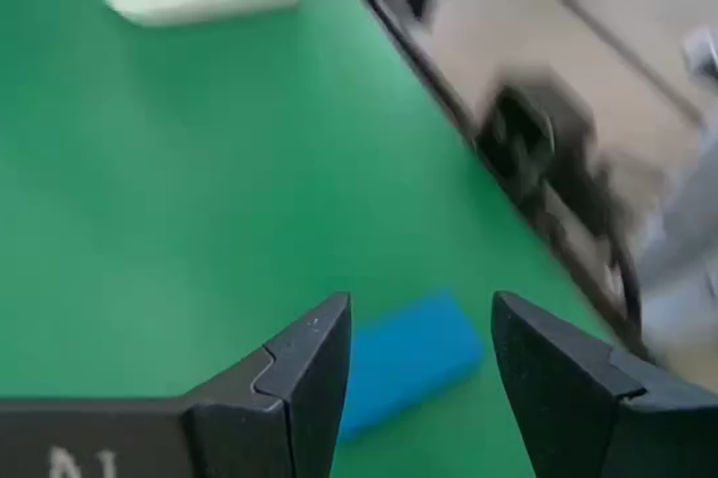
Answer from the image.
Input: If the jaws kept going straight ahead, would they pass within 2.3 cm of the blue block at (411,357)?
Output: Nope
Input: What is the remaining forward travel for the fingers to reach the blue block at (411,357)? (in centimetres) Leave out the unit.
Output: 3
